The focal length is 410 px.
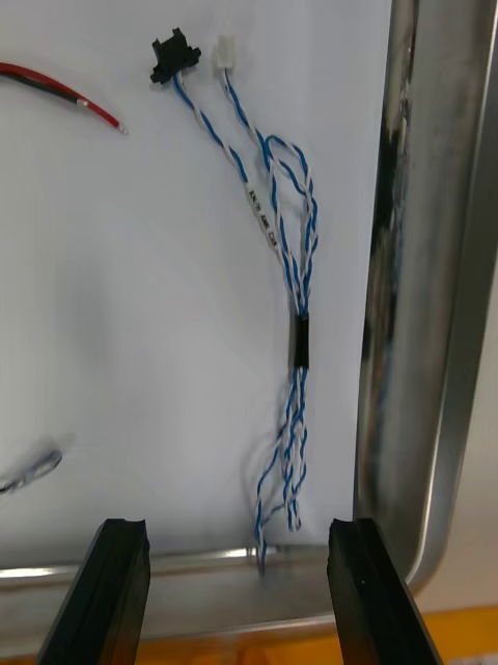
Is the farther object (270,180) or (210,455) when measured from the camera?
(210,455)

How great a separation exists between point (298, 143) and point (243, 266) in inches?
1.64

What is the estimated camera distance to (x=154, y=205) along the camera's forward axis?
0.13m

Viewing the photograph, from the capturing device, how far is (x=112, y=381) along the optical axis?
0.471 ft

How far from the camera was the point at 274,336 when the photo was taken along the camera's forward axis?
14.6cm

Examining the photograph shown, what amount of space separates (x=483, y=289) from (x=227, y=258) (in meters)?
0.08

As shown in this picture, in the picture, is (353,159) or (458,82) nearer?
(458,82)

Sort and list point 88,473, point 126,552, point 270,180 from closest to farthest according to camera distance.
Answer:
point 126,552
point 270,180
point 88,473

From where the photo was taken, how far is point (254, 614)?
15.0 centimetres

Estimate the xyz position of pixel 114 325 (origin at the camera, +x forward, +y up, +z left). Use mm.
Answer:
(138, 2, 42)

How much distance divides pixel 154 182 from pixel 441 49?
0.293ft

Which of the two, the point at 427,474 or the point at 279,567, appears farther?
the point at 279,567

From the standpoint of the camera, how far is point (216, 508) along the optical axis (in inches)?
6.48

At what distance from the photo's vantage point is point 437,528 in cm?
14.2

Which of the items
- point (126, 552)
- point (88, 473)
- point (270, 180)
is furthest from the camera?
point (88, 473)

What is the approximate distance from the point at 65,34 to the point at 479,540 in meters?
0.26

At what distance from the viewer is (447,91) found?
11.2cm

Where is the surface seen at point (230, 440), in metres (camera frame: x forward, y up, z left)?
(0.156, -0.041, 0.004)

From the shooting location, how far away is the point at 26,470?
0.491 ft

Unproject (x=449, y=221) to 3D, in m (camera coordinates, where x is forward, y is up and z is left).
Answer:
(0.116, 0.031, -0.060)

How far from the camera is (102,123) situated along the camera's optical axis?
0.12 m

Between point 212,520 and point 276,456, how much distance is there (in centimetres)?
3.8
